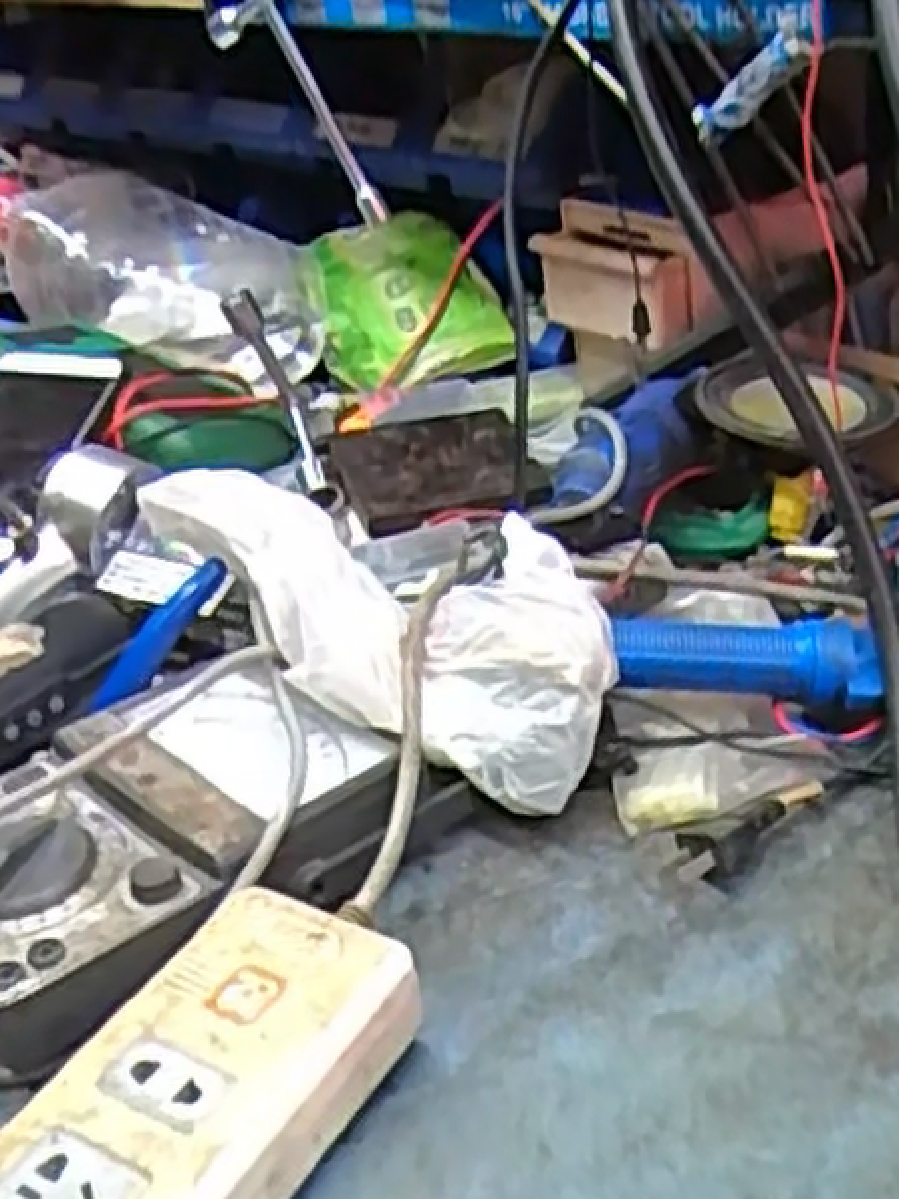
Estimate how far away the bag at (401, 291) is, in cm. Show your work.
Opposite edges: (324, 363), (511, 324)
True size ~ 12.4 cm
Size in pixels = sqrt((511 - 324)**2 + (363 - 324)**2) = 191 px
Focal length ~ 1410 px
Depth = focal length * true size / size in pixels = 1410 * 12.4 / 191 = 91.5 cm
